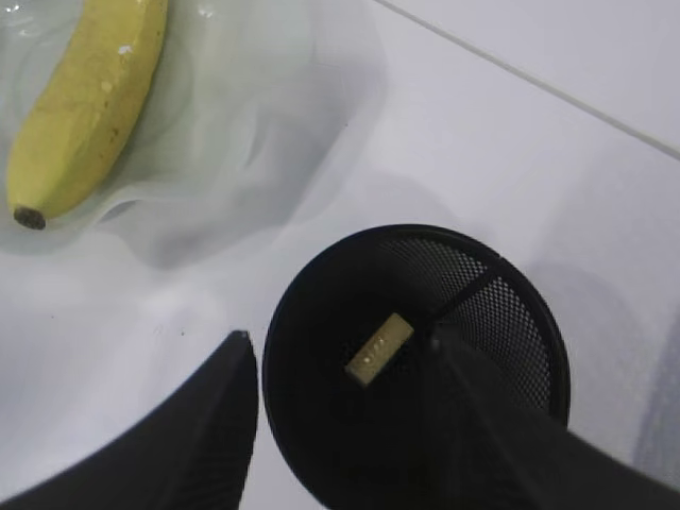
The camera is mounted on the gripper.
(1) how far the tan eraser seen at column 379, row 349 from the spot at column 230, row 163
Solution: Somewhere around 12.5cm.
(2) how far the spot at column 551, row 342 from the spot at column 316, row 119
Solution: Somewhere around 18.6cm.
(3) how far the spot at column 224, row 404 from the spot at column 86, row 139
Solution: Somewhere around 17.3cm.
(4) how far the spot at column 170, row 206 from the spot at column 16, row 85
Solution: Somewhere around 11.0cm.
